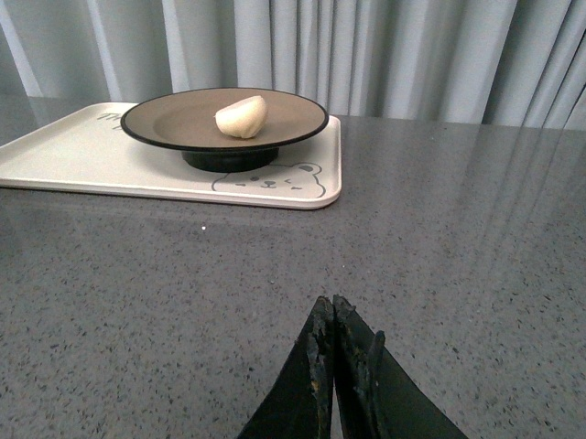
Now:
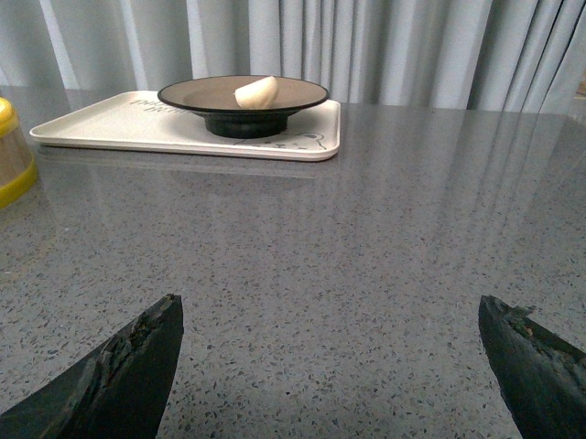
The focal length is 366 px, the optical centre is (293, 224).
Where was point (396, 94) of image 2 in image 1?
[402, 106]
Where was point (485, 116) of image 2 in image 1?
[503, 134]
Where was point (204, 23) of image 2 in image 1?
[183, 24]
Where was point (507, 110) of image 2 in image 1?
[528, 125]
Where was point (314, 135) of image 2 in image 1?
[310, 167]
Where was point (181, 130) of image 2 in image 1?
[152, 160]
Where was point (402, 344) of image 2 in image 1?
out of view
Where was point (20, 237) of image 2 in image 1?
out of view
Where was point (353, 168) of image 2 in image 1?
[359, 220]
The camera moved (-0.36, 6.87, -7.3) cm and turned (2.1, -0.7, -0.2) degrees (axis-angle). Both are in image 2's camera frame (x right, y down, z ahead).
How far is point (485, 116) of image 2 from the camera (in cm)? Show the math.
Same point in image 1: (503, 134)
Lens distortion: small
Without the rotation = (503, 134) rotated by (-2.1, 0.7, 0.2) degrees = (508, 148)
Shift in y = 148 - 116 = 32 px
Pixels from centre = 148 - 224 = -76 px
Depth = (focal length · move down - pixels from centre · move ahead) / shift = (366 · 6.87 - (-76) · (-7.3)) / 32 = (2514.42 - 554.8) / 32 = 1959.62 / 32 = 61.2 cm
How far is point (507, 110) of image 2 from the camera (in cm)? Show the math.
Same point in image 1: (528, 125)
Lens distortion: small
Without the rotation = (528, 125) rotated by (-2.1, 0.7, 0.2) degrees = (532, 139)
Shift in y = 139 - 110 = 29 px
Pixels from centre = 139 - 224 = -85 px
Depth = (focal length · move down - pixels from centre · move ahead) / shift = (366 · 6.87 - (-85) · (-7.3)) / 29 = (2514.42 - 620.5) / 29 = 1893.92 / 29 = 65.3 cm
